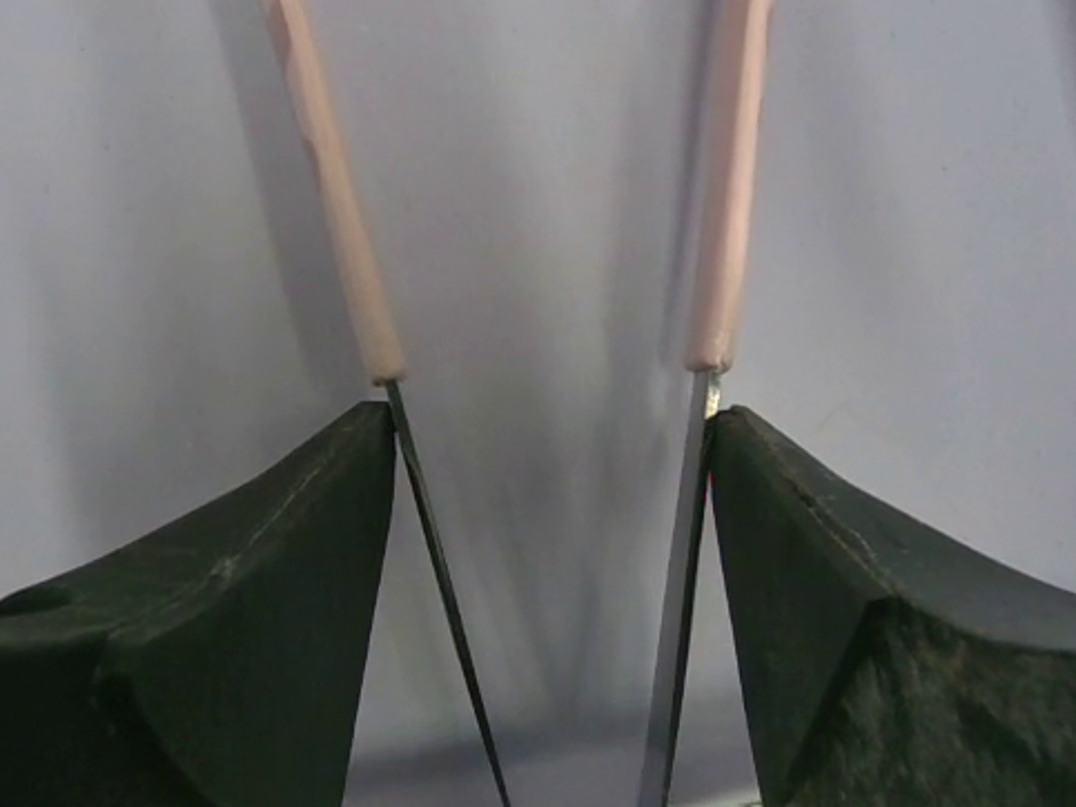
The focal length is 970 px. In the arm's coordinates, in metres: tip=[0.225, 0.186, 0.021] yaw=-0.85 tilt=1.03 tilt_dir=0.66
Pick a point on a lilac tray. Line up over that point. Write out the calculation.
Lilac tray: at (5, 212)
Spot straight below the gripper: (543, 433)
Offset right in the image ≈ -0.090 m
Offset up in the image ≈ 0.037 m
Image right, in the arm's axes = (cos(yaw), sin(yaw)) = (cos(-0.85), sin(-0.85)) = (0.660, -0.751)
Image up, in the arm's axes = (-sin(yaw), cos(yaw)) = (0.751, 0.660)
Move = offset right · image right + offset up · image up = -0.090 · (0.660, -0.751) + 0.037 · (0.751, 0.660) = (-0.032, 0.092) m
Target = tip + move = (0.225, 0.186) + (-0.032, 0.092) = (0.193, 0.278) m
Length of the move = √((-0.032)² + 0.092²) = 0.097 m
Lined up before the move (within 0.02 m)? 0.097 ≥ 0.02, so no
